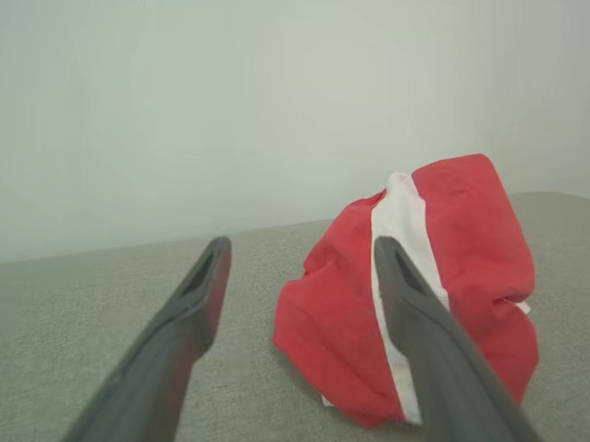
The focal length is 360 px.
* **proximity winner pixel (322,206) vs pixel (141,207):** pixel (141,207)
* **sensor-to-pixel (114,198) distance:** 50.4 cm
* **range to pixel (523,86):** 66.6 cm
* **pixel (195,6) z distance from camera:** 45.8 cm
* **depth of pixel (482,9):** 58.3 cm
